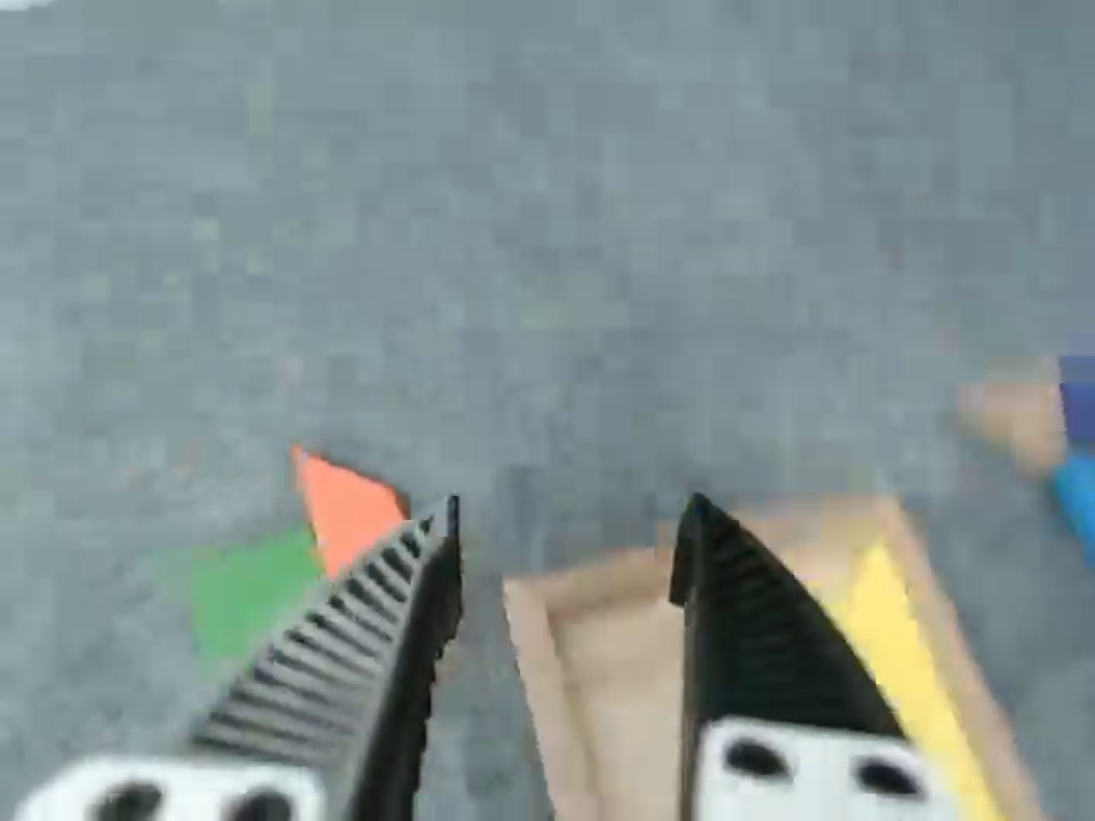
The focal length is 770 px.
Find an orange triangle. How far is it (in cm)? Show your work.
Pixel: (348, 505)
Endpoints: (307, 513), (391, 487)
Size in the image = √((391 − 307)² + (513 − 487)²) = 88 px
Physical size ≈ 2.5 cm
Distance = focal length × physical size / size in the image = 770 × 2.5 / 88 = 21.9 cm
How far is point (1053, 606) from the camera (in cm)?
21.9
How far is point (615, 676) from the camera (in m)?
0.211
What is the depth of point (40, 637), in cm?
21.9
